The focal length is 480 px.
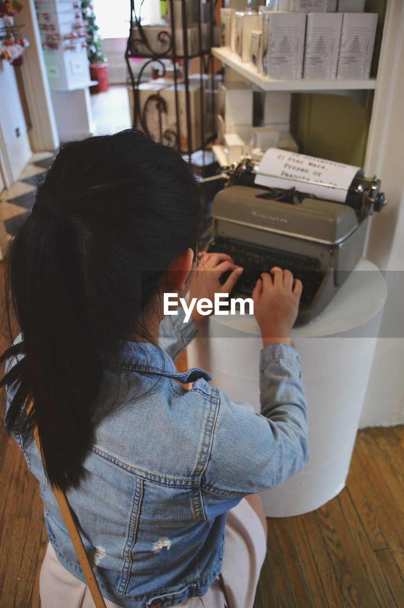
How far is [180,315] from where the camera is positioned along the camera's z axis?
1074 millimetres

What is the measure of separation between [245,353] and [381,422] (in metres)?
0.82

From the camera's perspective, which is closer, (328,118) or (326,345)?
(326,345)

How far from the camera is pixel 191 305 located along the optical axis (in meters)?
1.08

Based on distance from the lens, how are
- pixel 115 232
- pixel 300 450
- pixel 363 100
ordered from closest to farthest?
pixel 115 232
pixel 300 450
pixel 363 100

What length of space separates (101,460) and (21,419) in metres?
0.16

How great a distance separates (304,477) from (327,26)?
117cm

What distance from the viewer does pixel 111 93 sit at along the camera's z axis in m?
3.90

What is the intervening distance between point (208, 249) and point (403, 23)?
26.6 inches

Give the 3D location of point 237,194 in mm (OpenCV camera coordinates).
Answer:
(89, -279, 1207)

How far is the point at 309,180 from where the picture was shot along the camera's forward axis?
1.17 metres

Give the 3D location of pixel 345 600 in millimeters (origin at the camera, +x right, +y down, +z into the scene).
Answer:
(357, 739, 1188)

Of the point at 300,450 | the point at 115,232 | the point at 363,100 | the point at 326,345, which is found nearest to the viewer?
the point at 115,232

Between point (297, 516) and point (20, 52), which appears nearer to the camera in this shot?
point (297, 516)

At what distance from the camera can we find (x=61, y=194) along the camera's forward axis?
20.8 inches

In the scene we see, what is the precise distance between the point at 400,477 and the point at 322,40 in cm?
129

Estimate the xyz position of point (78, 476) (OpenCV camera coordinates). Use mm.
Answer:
(-161, 223, 618)

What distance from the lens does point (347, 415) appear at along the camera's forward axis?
49.9 inches

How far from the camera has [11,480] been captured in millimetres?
1578

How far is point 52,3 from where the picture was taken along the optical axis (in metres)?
3.12

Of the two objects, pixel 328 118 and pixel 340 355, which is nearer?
pixel 340 355

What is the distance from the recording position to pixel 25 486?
1.56 m

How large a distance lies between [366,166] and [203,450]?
104 cm
